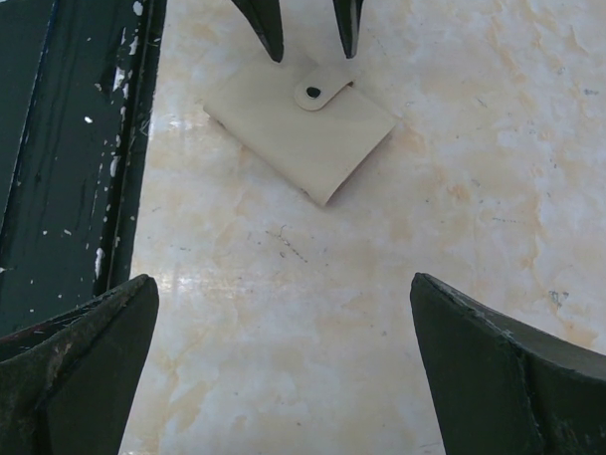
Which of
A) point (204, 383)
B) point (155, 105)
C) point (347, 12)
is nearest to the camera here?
point (347, 12)

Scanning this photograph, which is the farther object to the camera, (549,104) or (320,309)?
(549,104)

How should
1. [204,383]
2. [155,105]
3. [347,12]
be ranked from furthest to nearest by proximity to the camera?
1. [155,105]
2. [204,383]
3. [347,12]

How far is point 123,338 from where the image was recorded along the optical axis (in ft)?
0.384

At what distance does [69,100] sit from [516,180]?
12.07 inches

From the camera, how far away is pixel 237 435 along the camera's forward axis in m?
0.240

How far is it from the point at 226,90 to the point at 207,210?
0.082 m

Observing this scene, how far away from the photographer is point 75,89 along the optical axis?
289 millimetres

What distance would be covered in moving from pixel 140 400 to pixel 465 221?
225 millimetres

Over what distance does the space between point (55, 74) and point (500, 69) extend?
31.4 cm

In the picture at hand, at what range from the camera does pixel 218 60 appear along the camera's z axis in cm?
30.3

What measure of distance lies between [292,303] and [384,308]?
56 mm

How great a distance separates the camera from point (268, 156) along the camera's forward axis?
0.904ft

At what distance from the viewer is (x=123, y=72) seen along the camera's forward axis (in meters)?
0.295

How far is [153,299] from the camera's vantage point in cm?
14.4

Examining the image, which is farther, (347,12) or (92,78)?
(92,78)

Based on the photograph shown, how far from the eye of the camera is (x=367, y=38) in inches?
12.34

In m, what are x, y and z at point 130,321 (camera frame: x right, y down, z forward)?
(-0.050, 0.027, 0.123)

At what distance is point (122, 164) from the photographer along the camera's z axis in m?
0.278

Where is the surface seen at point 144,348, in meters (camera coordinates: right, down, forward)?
(-0.050, 0.038, 0.135)

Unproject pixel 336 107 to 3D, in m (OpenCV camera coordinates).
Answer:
(0.022, -0.079, 0.284)

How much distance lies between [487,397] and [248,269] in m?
0.187

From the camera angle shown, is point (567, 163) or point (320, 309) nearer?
point (320, 309)
